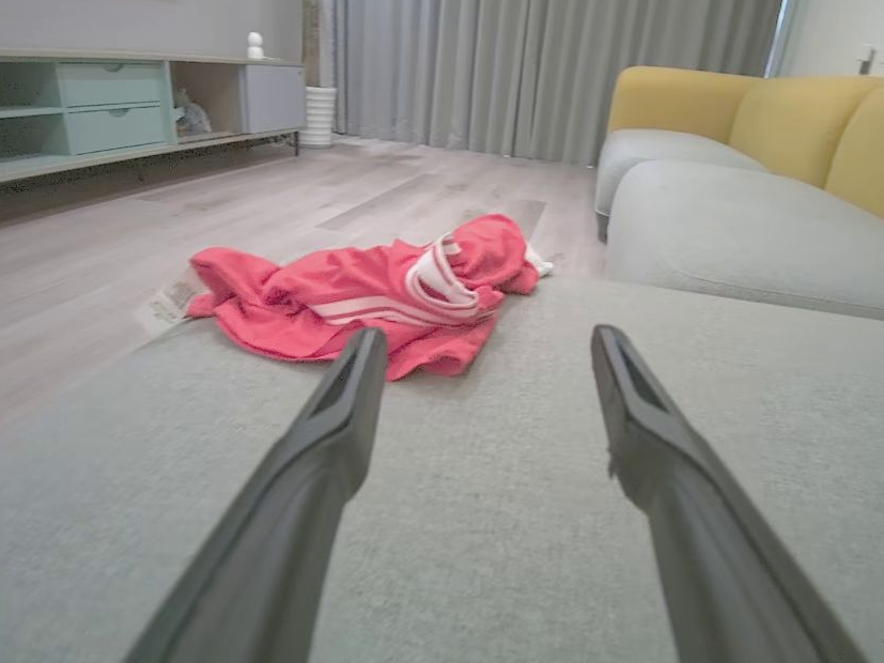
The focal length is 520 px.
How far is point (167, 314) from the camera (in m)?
0.386
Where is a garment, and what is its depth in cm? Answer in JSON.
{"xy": [357, 294], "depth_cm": 37.2}
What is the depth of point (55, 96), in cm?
158.7
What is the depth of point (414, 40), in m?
3.574
